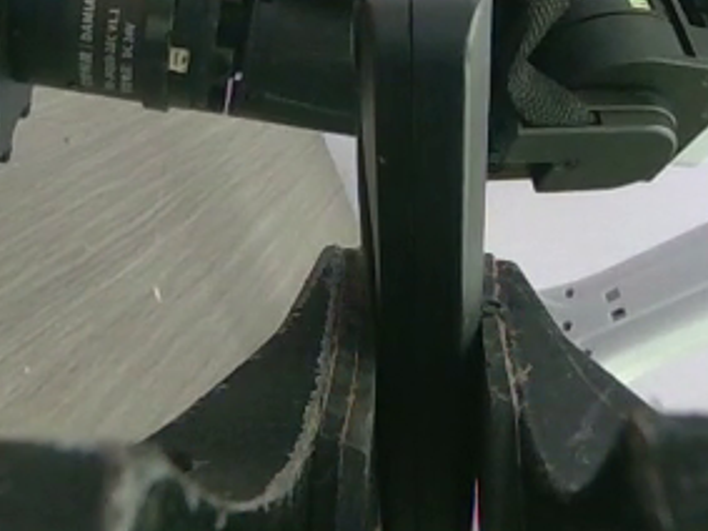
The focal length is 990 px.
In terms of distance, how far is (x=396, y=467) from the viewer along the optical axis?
0.386 ft

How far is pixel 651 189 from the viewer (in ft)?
2.72

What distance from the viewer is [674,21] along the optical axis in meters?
0.26

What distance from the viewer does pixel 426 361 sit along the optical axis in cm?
10.8

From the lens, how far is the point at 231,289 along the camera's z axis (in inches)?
22.42

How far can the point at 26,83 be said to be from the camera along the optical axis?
9.98 inches

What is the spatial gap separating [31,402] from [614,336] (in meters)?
0.27

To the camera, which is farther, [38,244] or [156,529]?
[38,244]

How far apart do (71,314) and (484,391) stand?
1.150 ft

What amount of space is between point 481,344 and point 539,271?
2.572 feet

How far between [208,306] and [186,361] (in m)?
0.05

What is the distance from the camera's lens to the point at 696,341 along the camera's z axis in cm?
47.6

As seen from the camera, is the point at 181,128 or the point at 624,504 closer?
the point at 624,504

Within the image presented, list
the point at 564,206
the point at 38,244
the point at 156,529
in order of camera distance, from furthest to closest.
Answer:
the point at 564,206, the point at 38,244, the point at 156,529

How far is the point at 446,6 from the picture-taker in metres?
0.09

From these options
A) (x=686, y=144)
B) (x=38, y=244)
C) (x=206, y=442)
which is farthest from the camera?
(x=38, y=244)

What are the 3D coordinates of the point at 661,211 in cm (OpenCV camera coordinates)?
(26.8, -4.6, 83.3)

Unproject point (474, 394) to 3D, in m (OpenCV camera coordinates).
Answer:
(0.013, 0.014, 0.110)

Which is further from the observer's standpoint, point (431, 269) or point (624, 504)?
point (431, 269)

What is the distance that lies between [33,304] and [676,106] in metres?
0.26

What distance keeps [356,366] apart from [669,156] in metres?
0.19

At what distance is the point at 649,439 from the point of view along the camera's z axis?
3.7cm

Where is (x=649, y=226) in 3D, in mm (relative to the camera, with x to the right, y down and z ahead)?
(258, -34, 840)
